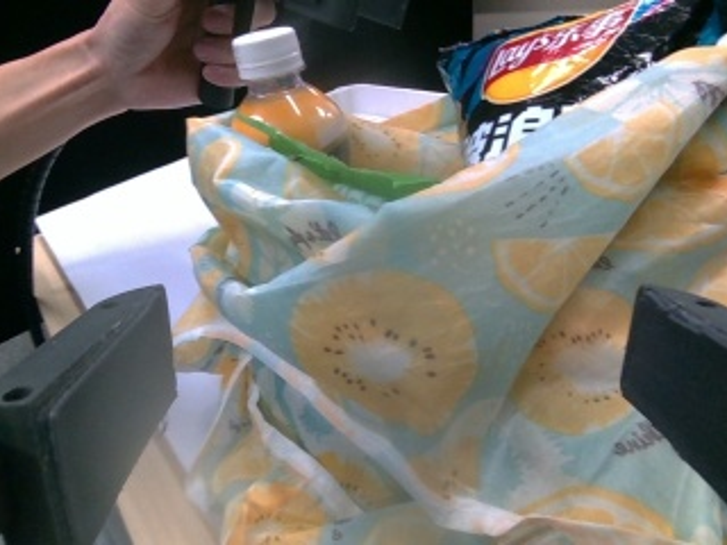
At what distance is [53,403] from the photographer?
0.062 meters

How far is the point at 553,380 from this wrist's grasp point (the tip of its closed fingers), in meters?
0.059

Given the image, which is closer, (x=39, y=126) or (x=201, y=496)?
(x=201, y=496)

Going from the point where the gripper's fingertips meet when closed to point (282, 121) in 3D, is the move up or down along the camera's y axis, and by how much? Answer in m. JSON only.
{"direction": "up", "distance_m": 0.079}

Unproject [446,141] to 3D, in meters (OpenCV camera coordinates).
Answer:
(0.042, -0.066, 0.252)

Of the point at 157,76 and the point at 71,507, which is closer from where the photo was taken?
the point at 71,507

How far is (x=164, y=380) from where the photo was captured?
0.092 meters

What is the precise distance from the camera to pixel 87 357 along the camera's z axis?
0.071m

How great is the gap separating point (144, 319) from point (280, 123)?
16.4 cm

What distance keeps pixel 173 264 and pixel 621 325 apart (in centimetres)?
36.7

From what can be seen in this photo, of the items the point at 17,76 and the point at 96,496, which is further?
the point at 17,76

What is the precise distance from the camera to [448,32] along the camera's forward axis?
4.574 ft

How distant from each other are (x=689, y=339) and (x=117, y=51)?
0.340 meters

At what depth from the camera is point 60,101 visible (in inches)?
12.61

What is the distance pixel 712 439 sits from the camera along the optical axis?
0.069 m

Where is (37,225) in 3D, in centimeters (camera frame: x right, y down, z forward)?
(-36.5, -5.2, 54.0)

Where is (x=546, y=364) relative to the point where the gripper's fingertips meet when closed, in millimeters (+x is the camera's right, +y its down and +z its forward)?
(46, 18, 29)

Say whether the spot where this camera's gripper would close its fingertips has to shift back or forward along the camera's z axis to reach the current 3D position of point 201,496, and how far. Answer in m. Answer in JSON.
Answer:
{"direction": "forward", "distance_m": 0.116}

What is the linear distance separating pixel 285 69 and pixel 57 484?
0.671ft

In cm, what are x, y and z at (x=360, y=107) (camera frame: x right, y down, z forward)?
(-0.5, -21.6, 64.7)

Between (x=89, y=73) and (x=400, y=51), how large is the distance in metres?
1.299

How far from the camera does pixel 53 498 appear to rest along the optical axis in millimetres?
61

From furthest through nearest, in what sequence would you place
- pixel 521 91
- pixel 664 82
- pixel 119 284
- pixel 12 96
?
1. pixel 119 284
2. pixel 12 96
3. pixel 521 91
4. pixel 664 82

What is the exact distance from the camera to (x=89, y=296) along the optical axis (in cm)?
39.7

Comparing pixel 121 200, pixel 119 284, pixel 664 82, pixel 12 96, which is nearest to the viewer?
pixel 664 82

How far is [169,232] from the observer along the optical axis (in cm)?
47.1

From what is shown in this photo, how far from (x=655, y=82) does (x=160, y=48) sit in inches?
11.03
